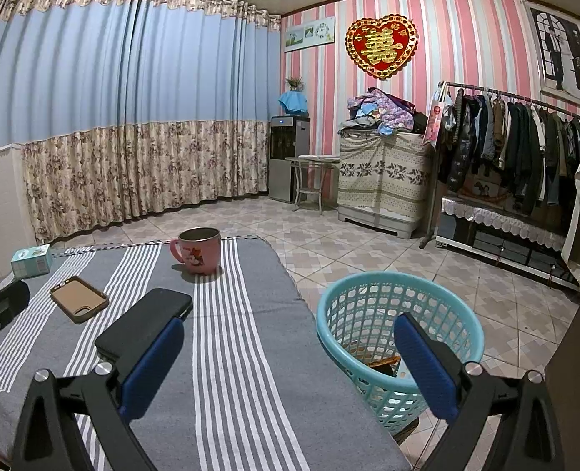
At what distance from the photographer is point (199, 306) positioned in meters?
0.36

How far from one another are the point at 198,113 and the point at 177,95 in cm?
32.7

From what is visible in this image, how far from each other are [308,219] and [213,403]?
225.6cm

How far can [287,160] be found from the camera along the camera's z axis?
2.81 metres

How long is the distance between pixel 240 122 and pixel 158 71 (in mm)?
1153

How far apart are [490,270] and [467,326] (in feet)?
5.58

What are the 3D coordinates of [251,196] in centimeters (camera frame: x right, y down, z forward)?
(-49.6, -49.5, 323.7)

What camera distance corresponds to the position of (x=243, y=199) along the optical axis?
311.6 centimetres

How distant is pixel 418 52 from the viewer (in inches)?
70.79

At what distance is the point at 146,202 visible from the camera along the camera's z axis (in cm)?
230.2

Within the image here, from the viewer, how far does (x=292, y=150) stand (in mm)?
2872

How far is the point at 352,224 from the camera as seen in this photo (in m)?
2.31

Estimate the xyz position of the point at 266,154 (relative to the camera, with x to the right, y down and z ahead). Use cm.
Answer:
(-29.1, -102.8, 313.7)

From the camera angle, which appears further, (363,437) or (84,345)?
(84,345)

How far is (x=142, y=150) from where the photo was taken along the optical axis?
6.888ft

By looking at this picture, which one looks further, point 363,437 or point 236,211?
point 236,211

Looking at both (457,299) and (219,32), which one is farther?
(219,32)

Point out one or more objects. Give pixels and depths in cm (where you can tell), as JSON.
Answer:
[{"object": "clothes rack", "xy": [516, 141]}, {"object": "teal plastic basket", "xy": [368, 320], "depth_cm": 45.0}]
